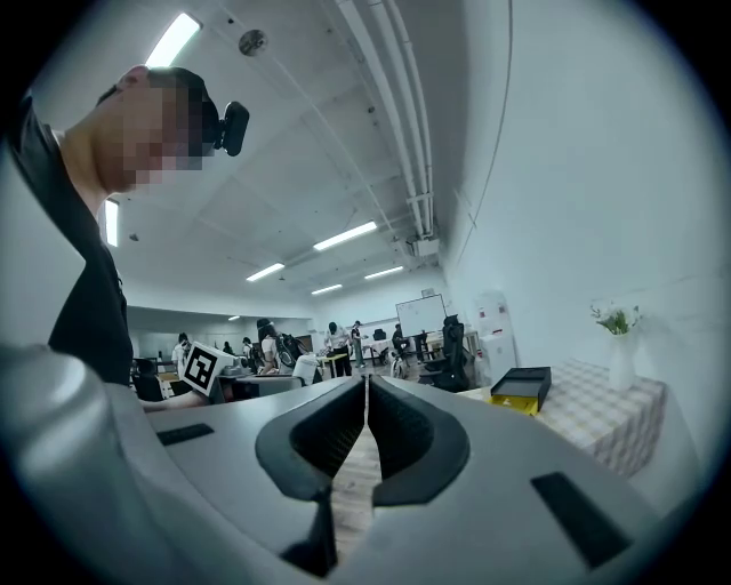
greater camera distance (the point at [496, 189], the point at [233, 293])	point at [233, 293]
depth reading for the point at [386, 295] (m)	5.09
farther from lens, the point at [358, 231] or the point at [329, 273]	point at [329, 273]
the point at [345, 257] / the point at [358, 231] distance (m)	2.26
direct distance the point at [233, 293]–the point at [496, 189] (m)	5.88
the point at [262, 305] distance from lens (m)	4.78
